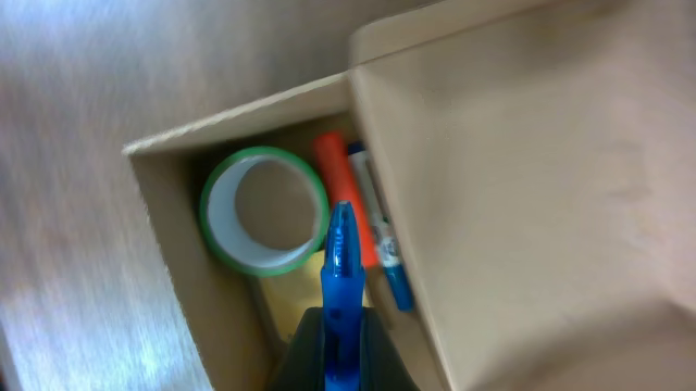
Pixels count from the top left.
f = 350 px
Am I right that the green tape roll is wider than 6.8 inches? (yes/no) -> No
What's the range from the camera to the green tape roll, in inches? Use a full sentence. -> The photo places the green tape roll at a depth of 10 inches.
